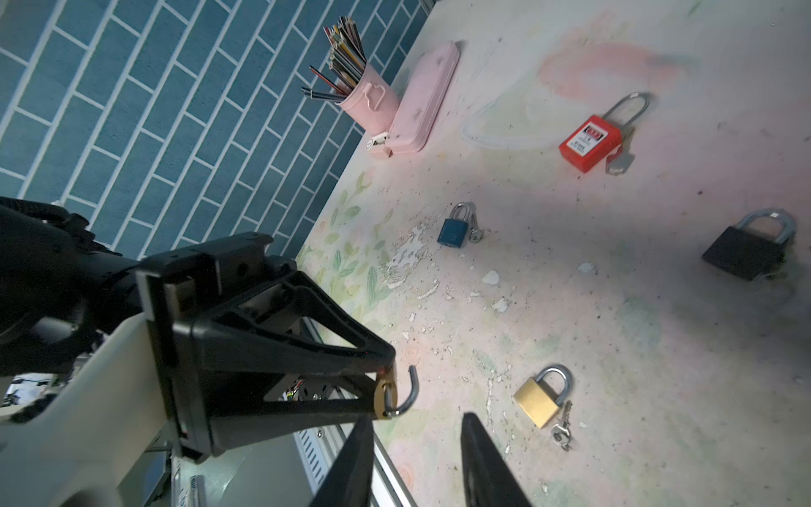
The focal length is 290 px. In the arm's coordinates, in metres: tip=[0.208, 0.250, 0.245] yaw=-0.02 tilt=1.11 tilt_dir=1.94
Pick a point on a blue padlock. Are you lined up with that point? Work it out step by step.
Blue padlock: pixel (455, 230)
Spot straight below the gripper: (567, 431)
Offset right in the image ≈ -0.080 m
Offset up in the image ≈ 0.227 m
Image right, in the arm's axes = (cos(yaw), sin(yaw)) = (cos(-0.02), sin(-0.02)) = (1.000, -0.020)
Image up, in the arm's axes = (-sin(yaw), cos(yaw)) = (0.020, 1.000)
Move = offset right × image right + offset up × image up = -0.080 × (1.000, -0.020) + 0.227 × (0.020, 1.000) = (-0.075, 0.229) m
Target = tip + move = (0.208, 0.250) + (-0.075, 0.229) = (0.133, 0.479) m
Distance to move = √((-0.075)² + 0.229²) = 0.241 m
Lined up (within 0.02 m)? 0.241 ≥ 0.02, so no
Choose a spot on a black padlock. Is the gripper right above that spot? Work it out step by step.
Black padlock: pixel (746, 252)
Spot straight below the gripper: (567, 431)
Offset right in the image ≈ 0.156 m
Offset up in the image ≈ 0.108 m
Image right, in the arm's axes = (cos(yaw), sin(yaw)) = (cos(-0.02), sin(-0.02)) = (1.000, -0.020)
Image up, in the arm's axes = (-sin(yaw), cos(yaw)) = (0.020, 1.000)
Move = offset right × image right + offset up × image up = 0.156 × (1.000, -0.020) + 0.108 × (0.020, 1.000) = (0.158, 0.105) m
Target = tip + move = (0.208, 0.250) + (0.158, 0.105) = (0.366, 0.355) m
Distance to move = √(0.158² + 0.105²) = 0.190 m
Lined up (within 0.02 m)? 0.190 ≥ 0.02, so no
